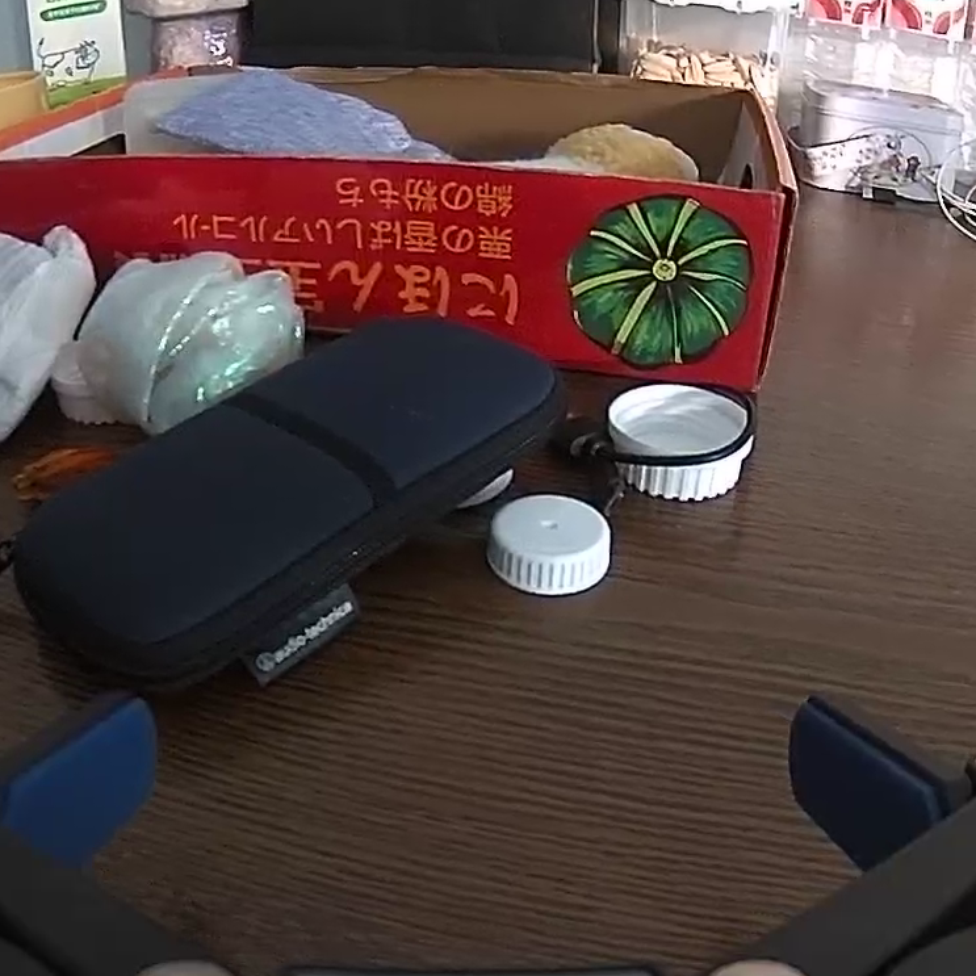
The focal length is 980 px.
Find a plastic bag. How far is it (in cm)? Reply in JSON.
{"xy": [184, 332], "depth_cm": 25.7}
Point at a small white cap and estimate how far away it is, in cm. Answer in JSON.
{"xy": [549, 545], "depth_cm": 23.0}
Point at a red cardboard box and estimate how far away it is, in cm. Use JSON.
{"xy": [607, 273], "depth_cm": 31.0}
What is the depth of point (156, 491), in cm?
21.5
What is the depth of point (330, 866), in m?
0.16
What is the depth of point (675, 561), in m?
0.24
